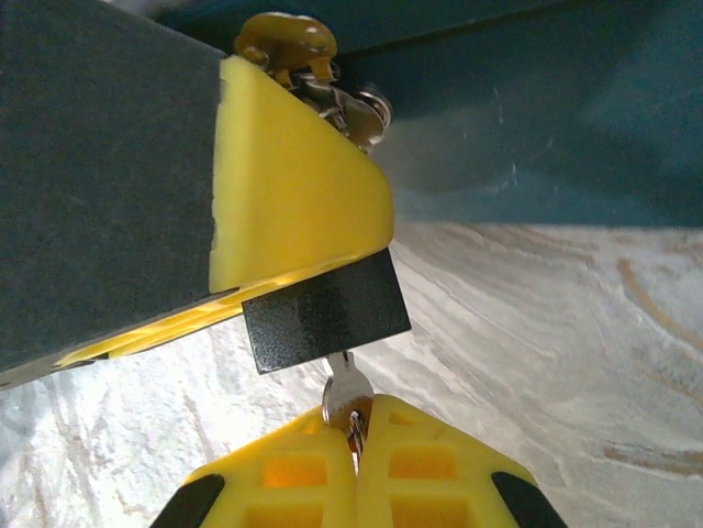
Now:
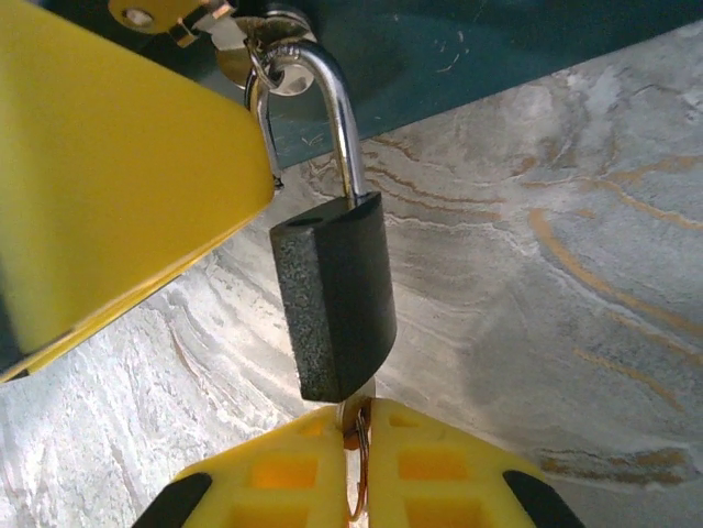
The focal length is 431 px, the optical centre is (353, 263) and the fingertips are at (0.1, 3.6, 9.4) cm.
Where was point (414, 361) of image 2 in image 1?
[503, 360]
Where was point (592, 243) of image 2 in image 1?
[668, 292]
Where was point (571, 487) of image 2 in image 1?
[628, 472]
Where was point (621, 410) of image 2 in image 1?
[675, 419]
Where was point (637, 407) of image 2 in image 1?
[689, 418]
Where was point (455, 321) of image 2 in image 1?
[544, 334]
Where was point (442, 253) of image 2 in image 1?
[539, 280]
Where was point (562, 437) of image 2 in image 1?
[625, 433]
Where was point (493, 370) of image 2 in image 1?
[572, 376]
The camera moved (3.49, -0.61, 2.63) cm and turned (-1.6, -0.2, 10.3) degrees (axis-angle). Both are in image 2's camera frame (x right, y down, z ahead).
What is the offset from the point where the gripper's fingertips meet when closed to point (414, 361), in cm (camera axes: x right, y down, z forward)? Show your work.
Match in image 1: (503, 360)
Lens distortion: small
Corrected for the turn = (503, 360) rotated by (1.6, 0.2, -10.3) degrees = (518, 319)
Disparity in x = 518 - 414 = 104 px
Pixels from centre = 518 - 353 = 165 px
Depth = (focal length * move right - pixels from centre * move ahead) / disparity = (431 * 3.49 - 165 * 2.63) / 104 = (1504.19 - 433.95) / 104 = 1070.24 / 104 = 10.3 cm
Right of the camera = (x - centre x) * depth / focal length = (414 - 353) * 10.3 / 431 = 1.5 cm
Down from the camera = (y - centre y) * depth / focal length = (361 - 263) * 10.3 / 431 = 2.3 cm
From the fingertips = (right, down, depth) - fingertips = (1.5, 2.3, 10.3) - (0.1, 3.6, 9.4) = (1.4, -1.3, 0.9) cm
Would closing now pinch that exact spot? maybe
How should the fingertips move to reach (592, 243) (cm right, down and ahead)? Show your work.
Match in image 1: (668, 292)
Lens distortion: small
Corrected for the turn = (668, 292) rotated by (1.6, 0.2, -10.3) degrees = (669, 223)
Disparity in x = 669 - 592 = 77 px
Pixels from centre = 669 - 353 = 316 px
Depth = (focal length * move right - pixels from centre * move ahead) / disparity = (431 * 3.49 - 316 * 2.63) / 77 = (1504.19 - 831.08) / 77 = 673.11 / 77 = 8.7 cm
Right of the camera = (x - centre x) * depth / focal length = (592 - 353) * 8.7 / 431 = 4.8 cm
Down from the camera = (y - centre y) * depth / focal length = (243 - 263) * 8.7 / 431 = -0.4 cm
From the fingertips = (right, down, depth) - fingertips = (4.8, -0.4, 8.7) - (0.1, 3.6, 9.4) = (4.7, -4.0, -0.7) cm
Would closing now pinch that exact spot? no
